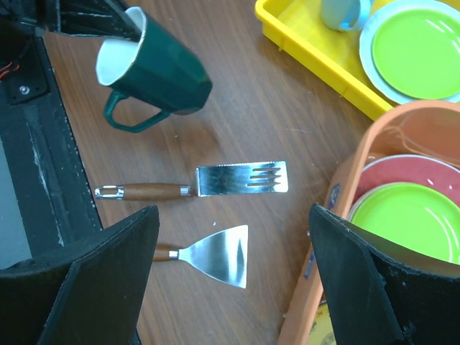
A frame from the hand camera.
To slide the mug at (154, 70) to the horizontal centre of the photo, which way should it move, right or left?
right

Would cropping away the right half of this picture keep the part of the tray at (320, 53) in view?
no

